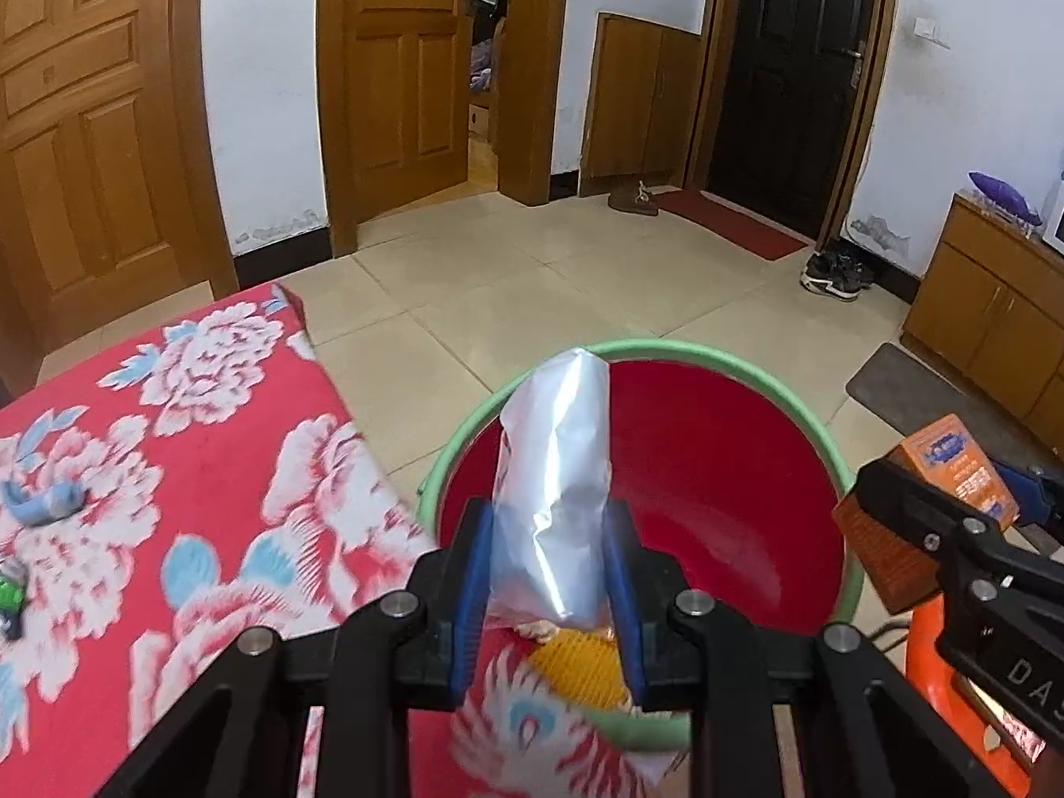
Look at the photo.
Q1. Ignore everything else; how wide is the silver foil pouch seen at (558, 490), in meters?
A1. About 0.03 m

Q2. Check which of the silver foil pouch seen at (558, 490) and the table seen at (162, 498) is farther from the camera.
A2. The table

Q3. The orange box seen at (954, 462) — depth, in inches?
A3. About 5 in

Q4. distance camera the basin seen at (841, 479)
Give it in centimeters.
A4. About 24 cm

